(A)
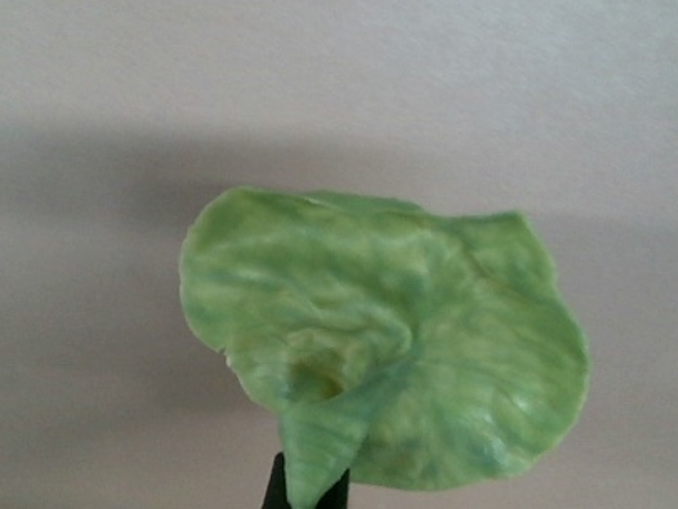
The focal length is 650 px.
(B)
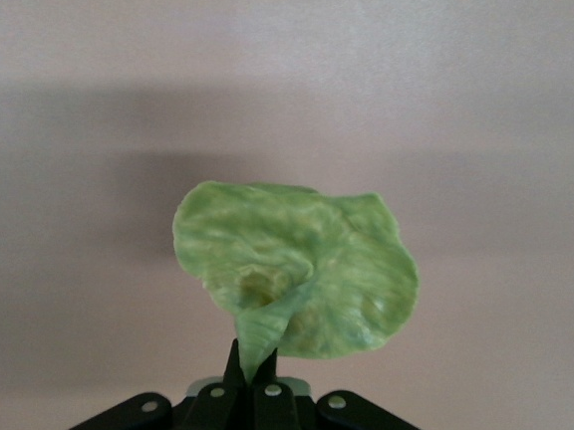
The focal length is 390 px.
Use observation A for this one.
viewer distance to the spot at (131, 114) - 0.236 metres.
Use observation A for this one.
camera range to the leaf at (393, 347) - 0.149 metres.
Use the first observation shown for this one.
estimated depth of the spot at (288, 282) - 0.151 metres.
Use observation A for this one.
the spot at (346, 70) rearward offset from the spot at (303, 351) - 0.081 metres.
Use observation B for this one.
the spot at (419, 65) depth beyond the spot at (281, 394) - 0.162 metres.
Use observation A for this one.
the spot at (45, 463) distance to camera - 0.271 metres.
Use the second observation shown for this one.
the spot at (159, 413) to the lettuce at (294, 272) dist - 0.064 metres.
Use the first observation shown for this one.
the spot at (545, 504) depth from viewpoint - 0.266 metres.
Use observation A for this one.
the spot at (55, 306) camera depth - 0.254 metres.
